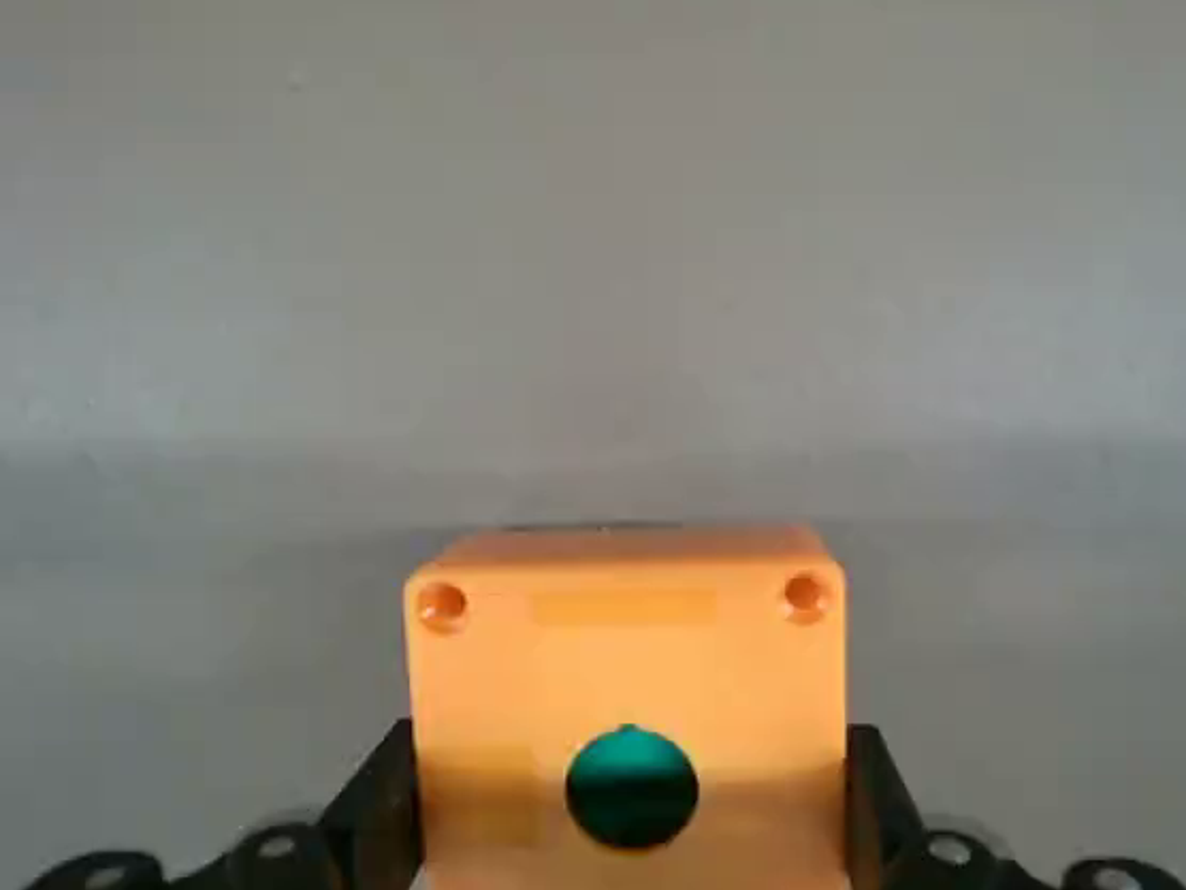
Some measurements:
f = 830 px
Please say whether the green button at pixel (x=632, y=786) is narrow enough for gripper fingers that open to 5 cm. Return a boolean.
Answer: True
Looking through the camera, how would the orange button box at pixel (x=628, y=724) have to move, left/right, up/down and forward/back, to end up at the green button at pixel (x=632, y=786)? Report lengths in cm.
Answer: 0.0 cm to the right, then 1.1 cm down, then 0.3 cm forward.
